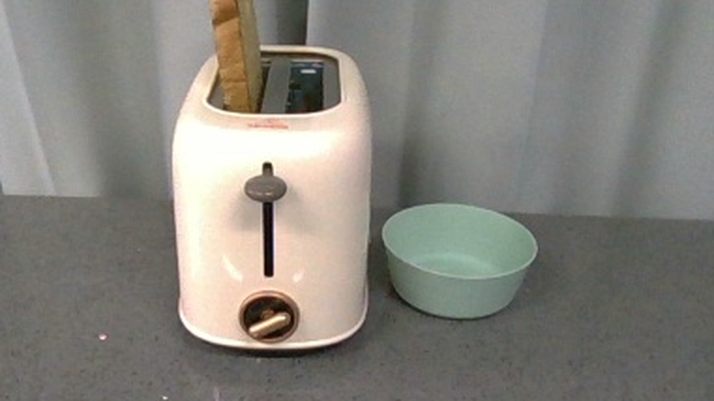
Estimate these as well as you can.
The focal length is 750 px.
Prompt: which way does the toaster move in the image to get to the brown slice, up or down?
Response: up

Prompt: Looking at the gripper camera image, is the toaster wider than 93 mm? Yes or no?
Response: yes

